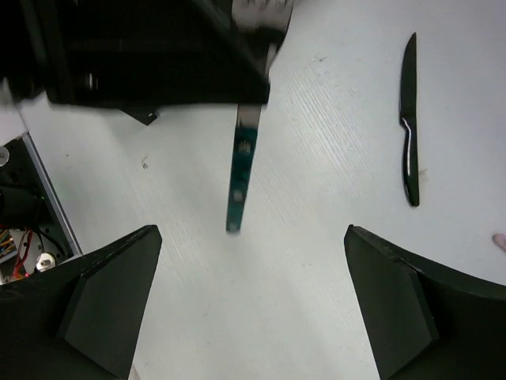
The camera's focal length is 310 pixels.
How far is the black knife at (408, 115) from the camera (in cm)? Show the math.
Actual size ≈ 20.0 cm
Endpoints: (407, 44), (410, 203)
Apparent size = √((410 − 407)² + (203 − 44)²) = 159 px
Distance = focal length × actual size ÷ apparent size = 310 × 20.0 ÷ 159 = 39.0 cm
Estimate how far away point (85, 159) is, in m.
0.444
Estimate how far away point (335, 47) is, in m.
0.403
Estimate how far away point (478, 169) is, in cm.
36.3
